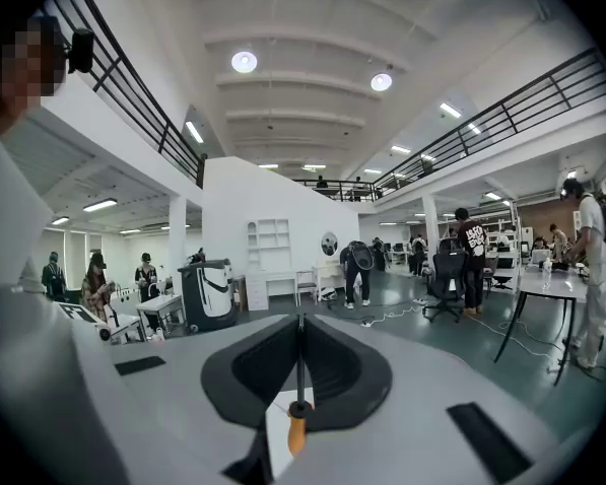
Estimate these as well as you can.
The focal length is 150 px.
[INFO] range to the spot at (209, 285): 197.0 cm
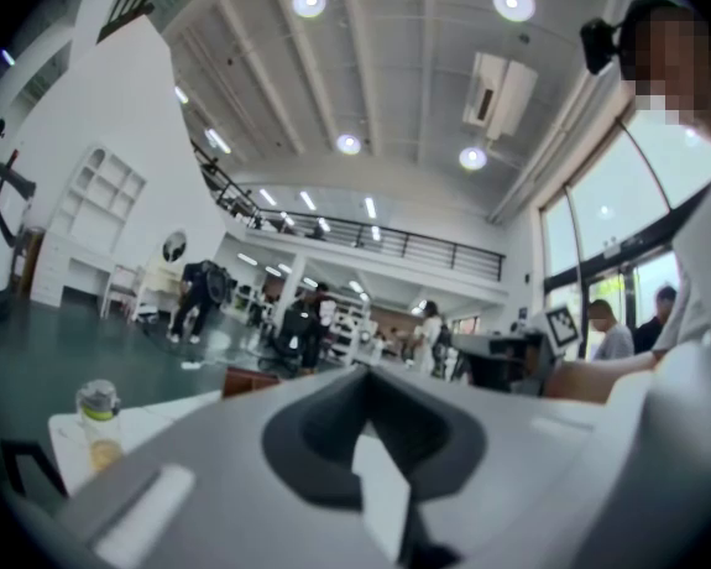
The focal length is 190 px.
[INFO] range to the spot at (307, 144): 527.5 cm
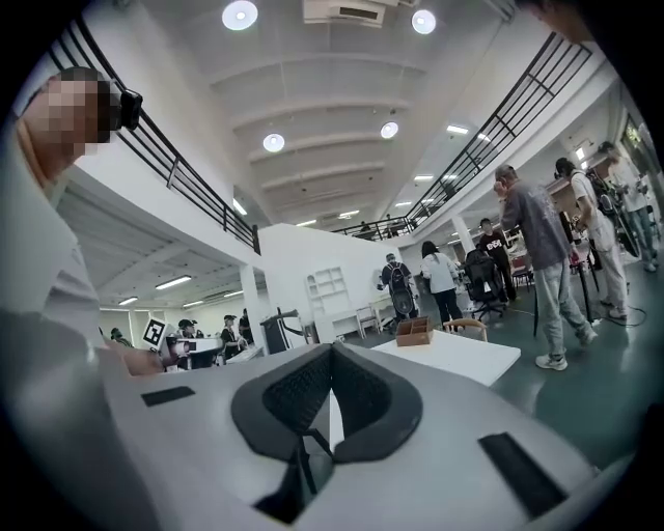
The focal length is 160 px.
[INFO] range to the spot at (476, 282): 193.0 cm
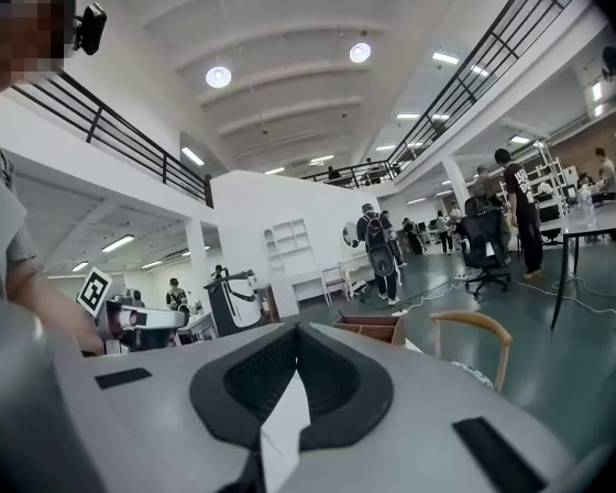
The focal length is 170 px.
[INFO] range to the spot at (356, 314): 230.1 cm
